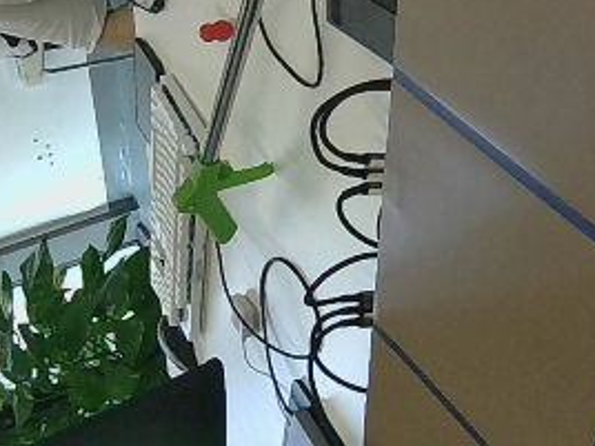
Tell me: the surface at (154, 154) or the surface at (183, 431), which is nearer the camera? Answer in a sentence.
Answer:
The surface at (183, 431) sits closer.
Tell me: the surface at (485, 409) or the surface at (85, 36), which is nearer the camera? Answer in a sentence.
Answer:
The surface at (485, 409) sits closer.
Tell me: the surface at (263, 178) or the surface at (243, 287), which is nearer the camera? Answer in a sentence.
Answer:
The surface at (263, 178) sits closer.
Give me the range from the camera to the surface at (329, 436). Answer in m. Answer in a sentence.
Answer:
The depth is 1.184 m.
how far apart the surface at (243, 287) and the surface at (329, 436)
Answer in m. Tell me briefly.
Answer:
Roughly 0.230 m.
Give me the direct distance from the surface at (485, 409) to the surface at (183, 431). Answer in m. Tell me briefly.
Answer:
~0.426 m
